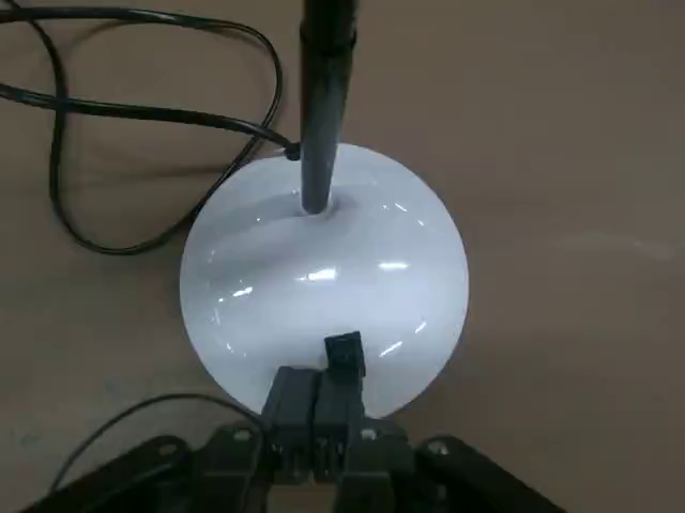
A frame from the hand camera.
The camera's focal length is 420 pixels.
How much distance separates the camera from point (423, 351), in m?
Approximately 0.194 meters.
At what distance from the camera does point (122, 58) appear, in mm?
Roughly 219 millimeters from the viewpoint.
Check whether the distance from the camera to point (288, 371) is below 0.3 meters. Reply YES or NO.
YES
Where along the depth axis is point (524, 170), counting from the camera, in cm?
Its depth is about 22.7 centimeters.
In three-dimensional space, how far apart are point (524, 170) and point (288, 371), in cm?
Estimated: 17.2 centimeters.
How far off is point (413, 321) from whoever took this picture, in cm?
The camera is 19.5 centimeters from point (413, 321).
